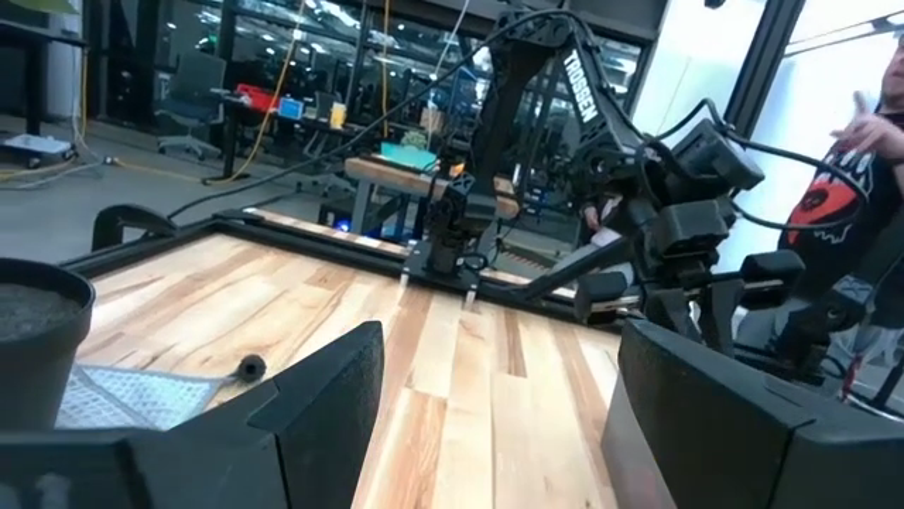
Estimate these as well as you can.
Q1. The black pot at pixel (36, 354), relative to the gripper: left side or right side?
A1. left

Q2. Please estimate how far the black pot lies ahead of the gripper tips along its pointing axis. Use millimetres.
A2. 110

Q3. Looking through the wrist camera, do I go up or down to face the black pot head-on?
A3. down

